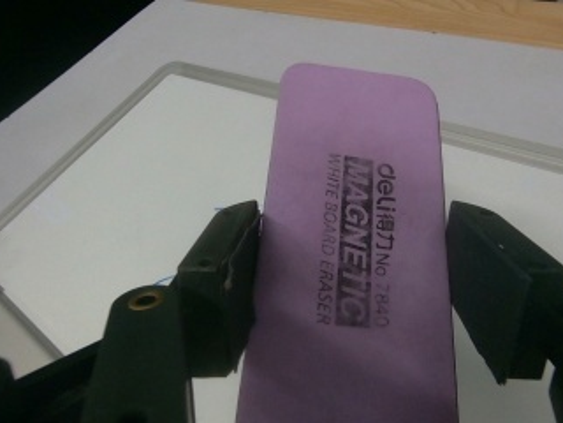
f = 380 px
depth of point (60,60)	0.595 m.
depth of point (270,103)	0.316 m.
depth of point (370,20)	0.373 m.
